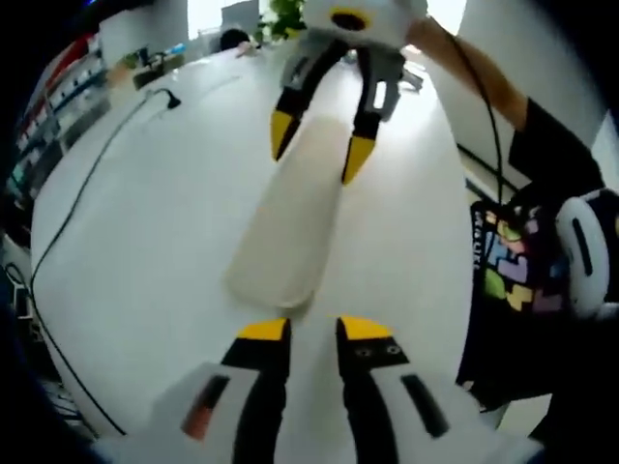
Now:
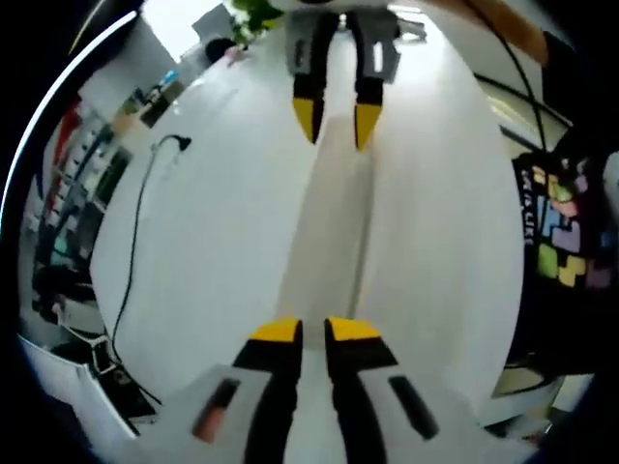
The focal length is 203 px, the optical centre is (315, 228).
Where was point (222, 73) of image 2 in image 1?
[228, 61]
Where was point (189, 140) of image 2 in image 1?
[178, 102]
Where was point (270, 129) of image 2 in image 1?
[259, 119]
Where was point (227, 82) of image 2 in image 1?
[229, 70]
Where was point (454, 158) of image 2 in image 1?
[420, 191]
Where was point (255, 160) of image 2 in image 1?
[237, 140]
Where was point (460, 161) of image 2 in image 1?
[426, 195]
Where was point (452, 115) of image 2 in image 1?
[425, 159]
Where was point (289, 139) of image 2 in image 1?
hidden
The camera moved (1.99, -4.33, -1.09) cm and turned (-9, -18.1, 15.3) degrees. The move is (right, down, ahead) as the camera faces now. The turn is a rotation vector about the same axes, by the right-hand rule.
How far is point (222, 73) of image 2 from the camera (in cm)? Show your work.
Same point in image 1: (228, 61)
Lens distortion: too large to triangulate
Depth ≈ 56.4 cm
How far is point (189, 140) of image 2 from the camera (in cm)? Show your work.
Same point in image 1: (178, 102)
Lens distortion: too large to triangulate
Depth ≈ 35.7 cm
